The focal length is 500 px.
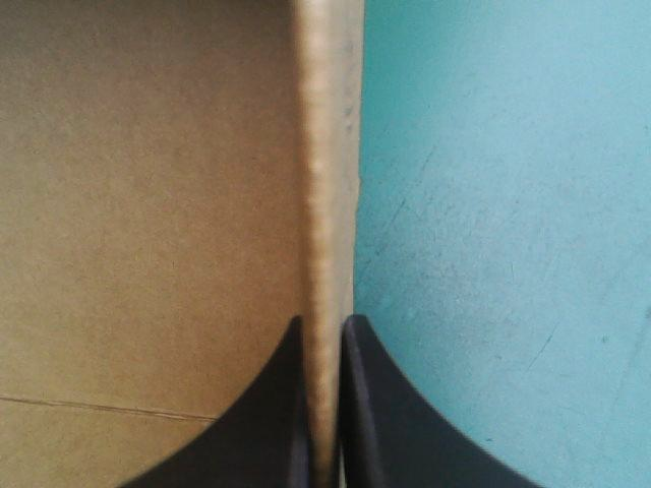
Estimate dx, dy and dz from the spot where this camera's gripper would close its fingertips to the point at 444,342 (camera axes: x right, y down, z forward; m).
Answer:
(0.089, 0.060, 0.260)

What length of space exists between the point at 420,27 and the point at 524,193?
18.6 centimetres

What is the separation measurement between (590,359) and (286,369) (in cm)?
34.0

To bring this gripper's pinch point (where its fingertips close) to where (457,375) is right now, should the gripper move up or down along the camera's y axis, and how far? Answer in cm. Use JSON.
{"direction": "down", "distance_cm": 8.3}

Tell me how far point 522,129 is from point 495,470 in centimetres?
40.3

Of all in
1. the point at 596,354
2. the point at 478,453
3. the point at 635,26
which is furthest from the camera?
the point at 635,26

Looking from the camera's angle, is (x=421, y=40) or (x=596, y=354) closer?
(x=596, y=354)

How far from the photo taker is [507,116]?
0.430 m

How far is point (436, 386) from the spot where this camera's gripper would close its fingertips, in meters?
0.279

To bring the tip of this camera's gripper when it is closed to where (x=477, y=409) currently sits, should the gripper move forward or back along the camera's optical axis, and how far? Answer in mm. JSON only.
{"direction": "forward", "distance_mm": 241}

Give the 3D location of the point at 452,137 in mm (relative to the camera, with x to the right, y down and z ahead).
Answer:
(110, -71, 433)

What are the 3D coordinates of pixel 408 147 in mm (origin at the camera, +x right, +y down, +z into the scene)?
(73, -63, 437)

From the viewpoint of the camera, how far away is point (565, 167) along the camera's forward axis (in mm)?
407

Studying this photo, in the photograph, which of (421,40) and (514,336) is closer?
(514,336)

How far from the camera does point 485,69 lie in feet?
1.467

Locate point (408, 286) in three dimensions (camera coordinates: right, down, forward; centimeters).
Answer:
(6.7, 5.3, 40.0)

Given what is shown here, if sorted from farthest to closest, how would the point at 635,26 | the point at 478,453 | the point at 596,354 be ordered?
1. the point at 635,26
2. the point at 596,354
3. the point at 478,453

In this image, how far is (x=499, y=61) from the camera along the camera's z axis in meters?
0.447

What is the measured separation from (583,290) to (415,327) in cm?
12.6

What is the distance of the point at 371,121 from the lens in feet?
1.481

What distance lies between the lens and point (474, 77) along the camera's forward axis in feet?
1.466

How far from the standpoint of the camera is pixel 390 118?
1.474 feet

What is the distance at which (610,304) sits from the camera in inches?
14.52

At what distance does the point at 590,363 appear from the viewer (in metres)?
0.359

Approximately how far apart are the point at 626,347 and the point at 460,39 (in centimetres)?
28.9

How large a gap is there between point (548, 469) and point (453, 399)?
2.91 inches

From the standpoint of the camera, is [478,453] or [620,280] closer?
[478,453]
